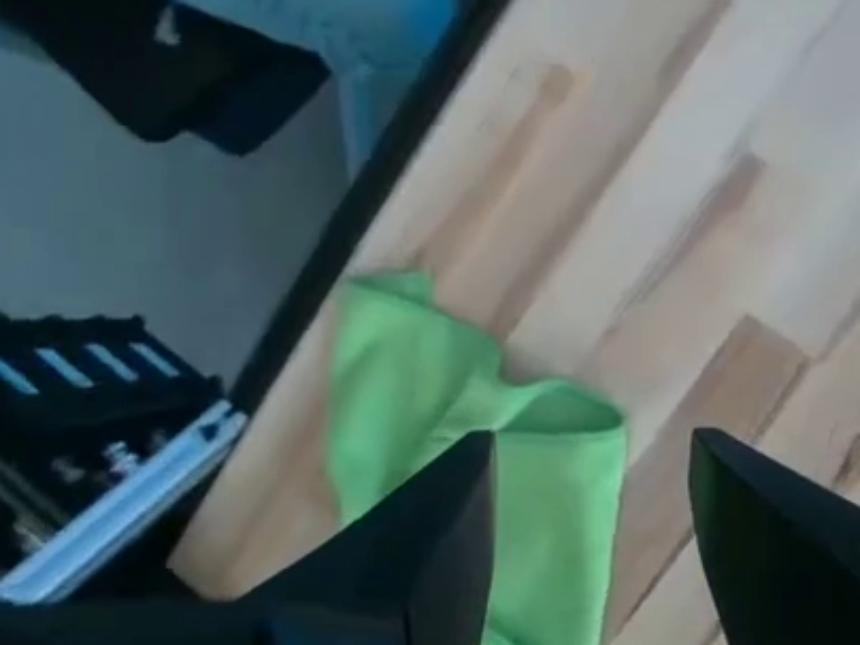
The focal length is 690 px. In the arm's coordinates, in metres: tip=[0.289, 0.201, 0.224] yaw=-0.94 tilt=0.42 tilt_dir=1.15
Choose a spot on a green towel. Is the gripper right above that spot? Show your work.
Green towel: pixel (422, 390)
Where the gripper would land: (654, 383)
Error right in the image ≈ -0.115 m
Error up in the image ≈ -0.005 m
Image right, in the arm's axes = (cos(yaw), sin(yaw)) = (cos(-0.94), sin(-0.94)) = (0.590, -0.808)
Image up, in the arm's axes = (-sin(yaw), cos(yaw)) = (0.808, 0.590)
Move = error right × image right + error up × image up = -0.115 × (0.590, -0.808) + (-0.005) × (0.808, 0.590) = (-0.072, 0.090) m
New position = tip + move = (0.289, 0.201) + (-0.072, 0.090) = (0.217, 0.291) m
Distance to move = √((-0.072)² + 0.090²) = 0.115 m
Lined up (within 0.02 m)? 0.115 ≥ 0.02, so no
